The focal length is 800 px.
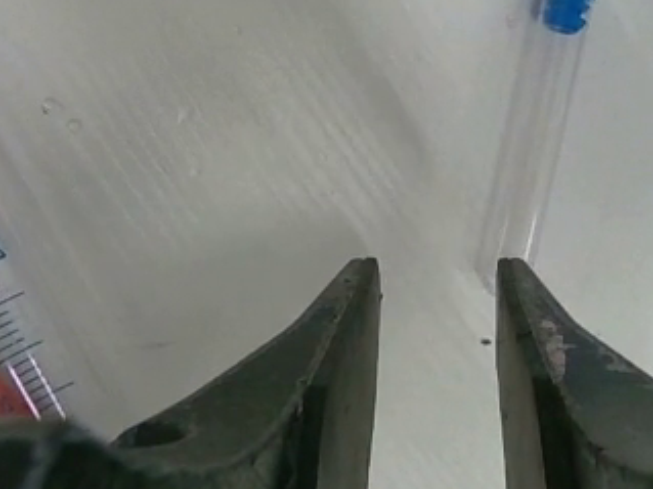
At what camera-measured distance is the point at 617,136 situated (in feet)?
0.657

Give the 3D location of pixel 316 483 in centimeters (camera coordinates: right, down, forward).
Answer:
(-0.1, 2.2, 7.6)

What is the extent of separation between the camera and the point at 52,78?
163 millimetres

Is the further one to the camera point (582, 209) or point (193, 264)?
point (582, 209)

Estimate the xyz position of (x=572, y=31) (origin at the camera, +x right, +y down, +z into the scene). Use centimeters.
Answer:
(5.9, -5.2, 18.5)

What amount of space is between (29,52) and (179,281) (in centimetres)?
5.4

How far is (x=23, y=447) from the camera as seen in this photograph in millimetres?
37

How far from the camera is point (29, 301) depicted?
6.57 inches

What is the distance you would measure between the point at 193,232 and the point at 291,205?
0.85 inches

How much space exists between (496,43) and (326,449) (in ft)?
0.435

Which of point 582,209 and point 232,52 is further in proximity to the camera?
point 582,209

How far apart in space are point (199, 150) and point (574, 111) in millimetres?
93

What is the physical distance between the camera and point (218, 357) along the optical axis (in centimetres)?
18.0

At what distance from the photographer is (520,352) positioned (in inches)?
3.90

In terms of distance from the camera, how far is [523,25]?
7.41 inches

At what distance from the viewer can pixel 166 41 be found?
0.167m

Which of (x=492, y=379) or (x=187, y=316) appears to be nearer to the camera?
(x=187, y=316)

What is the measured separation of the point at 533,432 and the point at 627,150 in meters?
0.136

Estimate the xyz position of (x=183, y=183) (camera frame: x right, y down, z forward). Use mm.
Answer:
(-29, -13, 172)

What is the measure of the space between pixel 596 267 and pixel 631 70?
5.3 centimetres

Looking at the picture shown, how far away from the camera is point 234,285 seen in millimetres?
179
